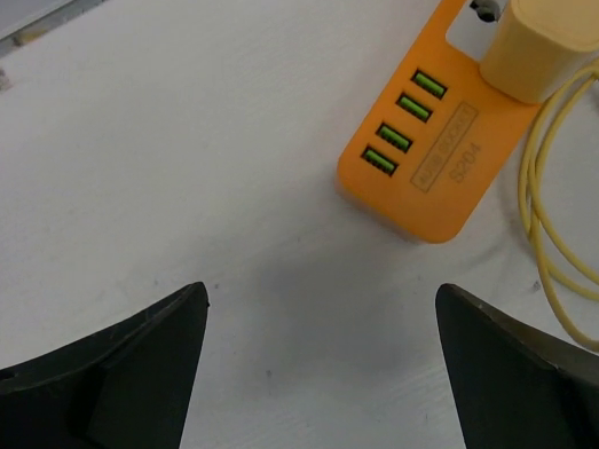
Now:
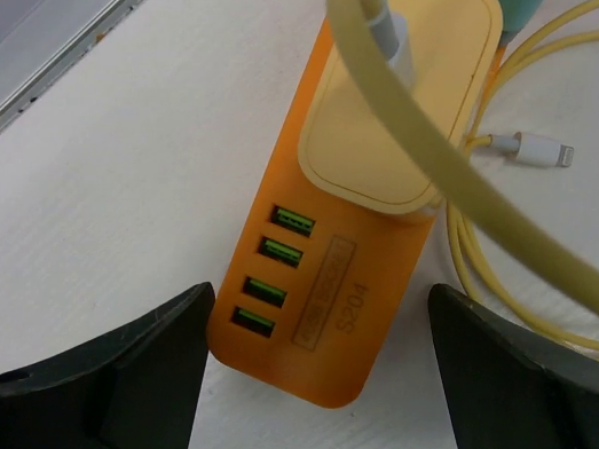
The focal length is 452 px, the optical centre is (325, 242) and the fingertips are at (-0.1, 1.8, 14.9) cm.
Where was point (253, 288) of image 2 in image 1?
[385, 133]
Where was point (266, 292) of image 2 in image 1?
[395, 139]
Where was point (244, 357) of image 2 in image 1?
[367, 189]
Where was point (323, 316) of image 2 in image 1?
[440, 166]
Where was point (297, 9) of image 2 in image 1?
out of view
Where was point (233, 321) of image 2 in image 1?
[362, 157]
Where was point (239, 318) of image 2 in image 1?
[368, 157]
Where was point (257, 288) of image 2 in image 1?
[388, 134]
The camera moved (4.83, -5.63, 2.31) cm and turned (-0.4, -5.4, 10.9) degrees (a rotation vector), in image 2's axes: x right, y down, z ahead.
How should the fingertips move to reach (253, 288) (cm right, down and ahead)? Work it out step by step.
Match in image 1: (385, 133)
Lens distortion: small
Without the rotation = (385, 133) rotated by (0.4, 5.4, -10.9) degrees = (406, 114)
Parallax in y = 114 − 288 = -174 px
Pixels from centre = 114 − 242 = -128 px
Depth = (focal length × move down − pixels from centre × move ahead) / parallax = (452 × (-5.63) − (-128) × 2.31) / (-174) = (-2544.76 − (-295.68)) / (-174) = -2249.08 / (-174) = 12.9 cm
Right of the camera = (x − centre x) × depth / focal length = (253 − 325) × 12.9 / 452 = -2.1 cm
Down from the camera = (y − centre y) × depth / focal length = (288 − 242) × 12.9 / 452 = 1.3 cm
From the fingertips = (right, down, depth) − fingertips = (-2.1, 1.3, 12.9) − (-0.1, 1.8, 14.9) = (-2.0, -0.5, -2.0) cm
Between the fingers? no
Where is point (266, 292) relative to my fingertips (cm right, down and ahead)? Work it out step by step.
Match in image 1: (395, 139)
Lens distortion: small
Without the rotation = (395, 139) rotated by (0.4, 5.4, -10.9) degrees = (418, 118)
Parallax in y = 118 − 292 = -174 px
Pixels from centre = 118 − 242 = -124 px
Depth = (focal length × move down − pixels from centre × move ahead) / parallax = (452 × (-5.63) − (-124) × 2.31) / (-174) = (-2544.76 − (-286.44)) / (-174) = -2258.32 / (-174) = 13.0 cm
Right of the camera = (x − centre x) × depth / focal length = (266 − 325) × 13.0 / 452 = -1.7 cm
Down from the camera = (y − centre y) × depth / focal length = (292 − 242) × 13.0 / 452 = 1.4 cm
From the fingertips = (right, down, depth) − fingertips = (-1.7, 1.4, 13.0) − (-0.1, 1.8, 14.9) = (-1.6, -0.4, -1.9) cm
Between the fingers? maybe
